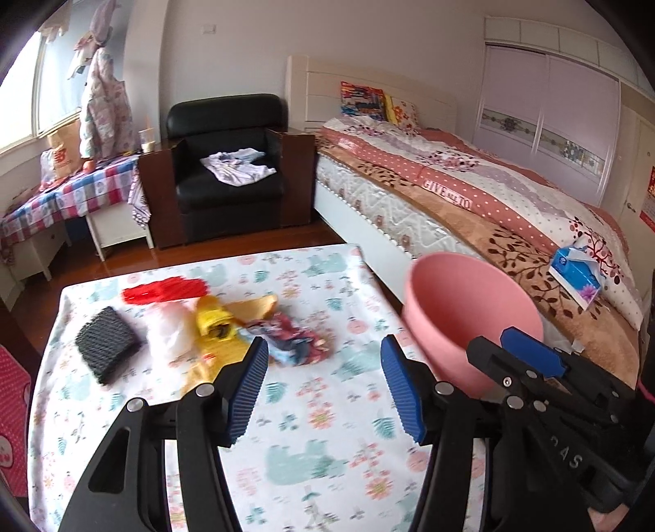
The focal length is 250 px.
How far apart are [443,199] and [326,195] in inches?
28.64

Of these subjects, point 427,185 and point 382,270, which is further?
point 382,270

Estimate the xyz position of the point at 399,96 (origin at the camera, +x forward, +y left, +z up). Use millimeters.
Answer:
(1674, -623, 1548)

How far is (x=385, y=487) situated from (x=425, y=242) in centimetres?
68.2

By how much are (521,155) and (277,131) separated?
8.281 ft

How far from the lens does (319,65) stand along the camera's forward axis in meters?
1.344

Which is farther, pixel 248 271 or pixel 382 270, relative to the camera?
pixel 382 270

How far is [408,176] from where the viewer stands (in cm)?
77.2

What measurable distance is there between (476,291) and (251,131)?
160.7 cm

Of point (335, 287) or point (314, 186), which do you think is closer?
point (335, 287)

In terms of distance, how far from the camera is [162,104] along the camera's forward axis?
1163 millimetres

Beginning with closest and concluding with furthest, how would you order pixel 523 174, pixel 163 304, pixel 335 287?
pixel 163 304 < pixel 335 287 < pixel 523 174

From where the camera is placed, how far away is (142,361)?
0.716 ft

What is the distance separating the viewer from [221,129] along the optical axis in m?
1.325

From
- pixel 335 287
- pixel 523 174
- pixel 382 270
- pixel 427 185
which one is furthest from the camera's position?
pixel 523 174

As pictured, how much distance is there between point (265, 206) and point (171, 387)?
118.5 cm

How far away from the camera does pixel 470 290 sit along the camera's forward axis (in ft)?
1.276

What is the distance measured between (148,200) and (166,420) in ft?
4.298

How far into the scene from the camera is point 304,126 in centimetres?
160.2

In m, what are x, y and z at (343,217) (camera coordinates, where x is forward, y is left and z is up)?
(1.158, -0.080, 0.284)

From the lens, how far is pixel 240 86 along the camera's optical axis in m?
1.339

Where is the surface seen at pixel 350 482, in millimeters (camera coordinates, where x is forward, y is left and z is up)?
(155, -20, -166)

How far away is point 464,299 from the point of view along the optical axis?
15.78 inches
